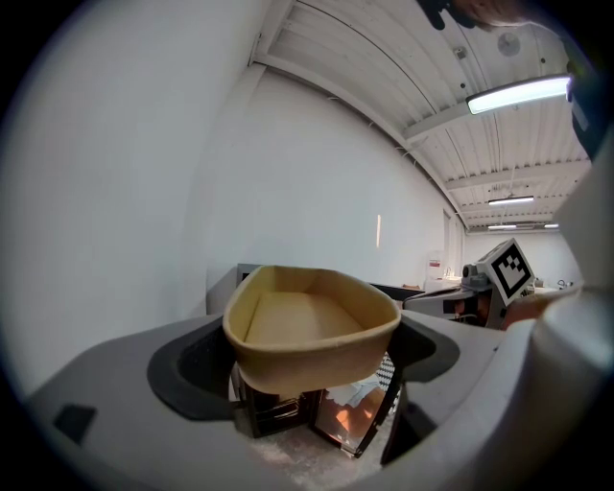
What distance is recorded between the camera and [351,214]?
1223 mm

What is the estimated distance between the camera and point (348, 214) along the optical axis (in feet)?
3.96

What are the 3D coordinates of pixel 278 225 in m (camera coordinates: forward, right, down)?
(0.913, -0.195, -0.116)

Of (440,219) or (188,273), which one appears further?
(440,219)

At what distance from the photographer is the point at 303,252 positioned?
3.268ft

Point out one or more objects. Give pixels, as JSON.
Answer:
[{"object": "container", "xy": [311, 328]}]

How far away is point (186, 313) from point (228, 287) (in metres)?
0.28

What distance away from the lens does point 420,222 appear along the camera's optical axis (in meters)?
1.94

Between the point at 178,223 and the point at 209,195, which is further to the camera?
the point at 209,195

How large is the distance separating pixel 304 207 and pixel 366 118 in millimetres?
1550

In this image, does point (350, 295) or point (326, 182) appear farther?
point (326, 182)

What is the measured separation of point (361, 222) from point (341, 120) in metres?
1.12

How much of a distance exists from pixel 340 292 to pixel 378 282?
1.45m

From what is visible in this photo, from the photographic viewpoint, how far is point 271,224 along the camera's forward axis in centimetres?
89.2

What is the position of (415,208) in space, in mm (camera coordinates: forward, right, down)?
(1876, 1619, -536)

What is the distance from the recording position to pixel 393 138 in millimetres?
1548

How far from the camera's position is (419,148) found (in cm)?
174.3

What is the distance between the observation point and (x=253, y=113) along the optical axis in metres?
0.82
